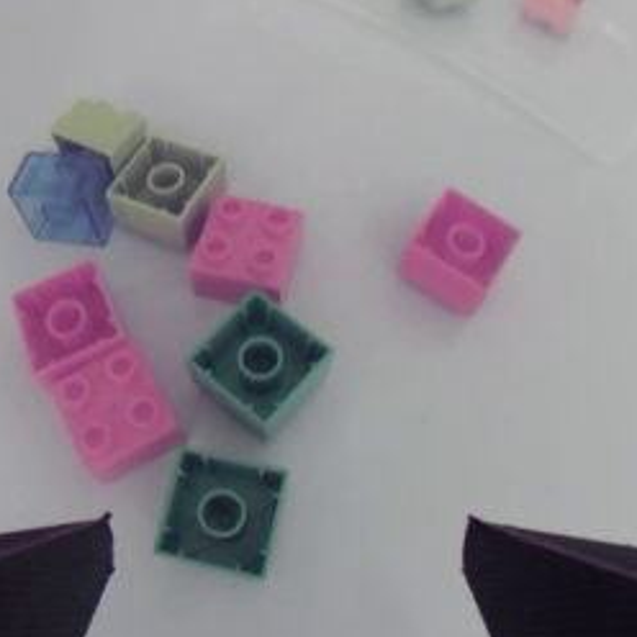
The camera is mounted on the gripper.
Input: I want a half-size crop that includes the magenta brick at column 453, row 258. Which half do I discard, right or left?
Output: Left.
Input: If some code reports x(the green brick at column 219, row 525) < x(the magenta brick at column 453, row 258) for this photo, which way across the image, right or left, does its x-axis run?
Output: Right.
